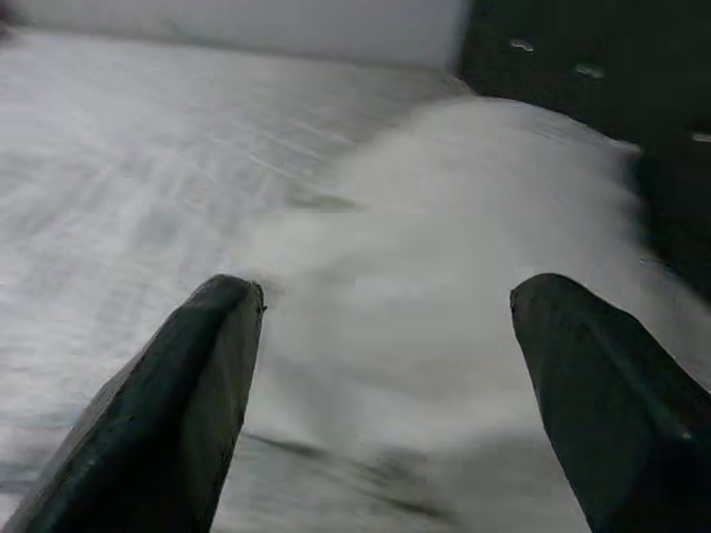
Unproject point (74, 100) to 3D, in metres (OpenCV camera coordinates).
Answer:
(-0.524, -0.305, 0.849)

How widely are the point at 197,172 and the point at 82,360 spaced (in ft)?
1.19

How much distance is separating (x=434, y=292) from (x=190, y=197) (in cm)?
43.1

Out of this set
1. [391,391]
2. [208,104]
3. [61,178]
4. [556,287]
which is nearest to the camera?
[556,287]

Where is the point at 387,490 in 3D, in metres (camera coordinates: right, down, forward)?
(0.022, 0.151, 0.301)

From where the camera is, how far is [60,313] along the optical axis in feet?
1.39

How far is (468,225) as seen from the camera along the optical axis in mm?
346

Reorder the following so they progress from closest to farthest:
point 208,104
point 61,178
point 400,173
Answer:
point 400,173, point 61,178, point 208,104

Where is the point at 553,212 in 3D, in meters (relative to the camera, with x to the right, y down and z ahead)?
(0.165, -0.042, 0.373)

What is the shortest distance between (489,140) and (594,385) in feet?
1.43

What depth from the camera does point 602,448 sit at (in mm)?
71

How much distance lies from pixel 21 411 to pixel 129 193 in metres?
0.34

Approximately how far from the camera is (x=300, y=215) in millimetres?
380

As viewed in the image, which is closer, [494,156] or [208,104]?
[494,156]

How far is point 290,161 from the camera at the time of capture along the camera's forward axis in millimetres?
750

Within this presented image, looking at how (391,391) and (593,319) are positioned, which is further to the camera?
(391,391)

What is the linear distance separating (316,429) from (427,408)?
90 millimetres

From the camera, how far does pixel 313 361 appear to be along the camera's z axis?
32.1cm

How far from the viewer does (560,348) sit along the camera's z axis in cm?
8.4

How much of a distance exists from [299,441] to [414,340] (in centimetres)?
12.1

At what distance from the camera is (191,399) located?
0.206ft

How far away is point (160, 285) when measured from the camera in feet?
1.54
